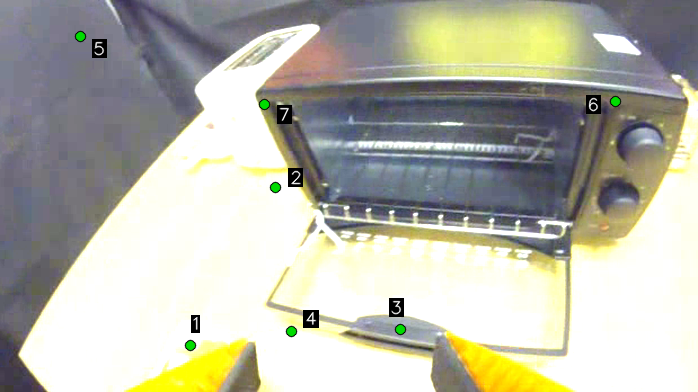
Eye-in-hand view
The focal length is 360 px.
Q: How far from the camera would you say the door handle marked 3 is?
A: around 28.1 centimeters
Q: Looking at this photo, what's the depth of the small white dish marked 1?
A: around 29.9 centimeters
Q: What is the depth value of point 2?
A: around 49.7 centimeters
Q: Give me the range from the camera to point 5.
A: around 64.4 centimeters
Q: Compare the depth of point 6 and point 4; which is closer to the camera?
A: point 6
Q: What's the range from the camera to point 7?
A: around 29.9 centimeters
